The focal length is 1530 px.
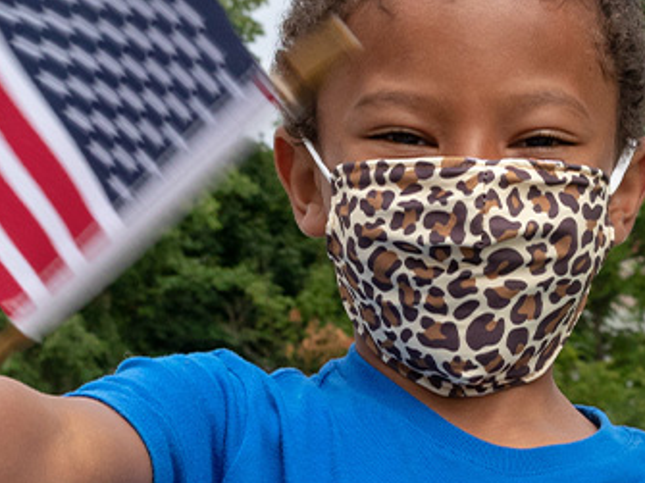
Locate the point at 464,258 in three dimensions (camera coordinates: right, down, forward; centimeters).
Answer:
(17, 2, 179)

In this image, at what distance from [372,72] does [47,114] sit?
2.30ft

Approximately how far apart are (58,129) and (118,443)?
1.35ft

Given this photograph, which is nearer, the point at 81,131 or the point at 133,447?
the point at 81,131

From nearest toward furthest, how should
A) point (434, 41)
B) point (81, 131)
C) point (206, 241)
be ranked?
point (81, 131), point (434, 41), point (206, 241)

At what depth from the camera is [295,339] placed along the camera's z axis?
15562mm

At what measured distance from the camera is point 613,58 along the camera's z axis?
1933 mm

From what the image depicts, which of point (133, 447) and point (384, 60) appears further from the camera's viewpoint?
point (384, 60)

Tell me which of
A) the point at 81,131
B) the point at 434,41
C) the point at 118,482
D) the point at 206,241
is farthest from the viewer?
the point at 206,241

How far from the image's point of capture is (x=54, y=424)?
135 centimetres

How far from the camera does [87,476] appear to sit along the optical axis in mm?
1388

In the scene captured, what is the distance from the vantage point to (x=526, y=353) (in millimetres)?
1841

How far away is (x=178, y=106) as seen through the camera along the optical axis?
120 cm

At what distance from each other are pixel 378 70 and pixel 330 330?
12914 millimetres

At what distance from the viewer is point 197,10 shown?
125 centimetres

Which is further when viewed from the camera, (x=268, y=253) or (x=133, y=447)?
(x=268, y=253)

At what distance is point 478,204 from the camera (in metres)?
1.74

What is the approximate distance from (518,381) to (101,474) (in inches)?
25.2

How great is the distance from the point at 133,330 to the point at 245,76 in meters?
15.1

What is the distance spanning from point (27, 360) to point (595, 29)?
11.5 metres

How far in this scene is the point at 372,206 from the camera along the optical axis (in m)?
1.76

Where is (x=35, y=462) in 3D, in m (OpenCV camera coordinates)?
(-0.25, 0.19, 1.31)

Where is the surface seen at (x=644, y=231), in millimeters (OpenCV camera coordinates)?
(3384, -100, 16343)
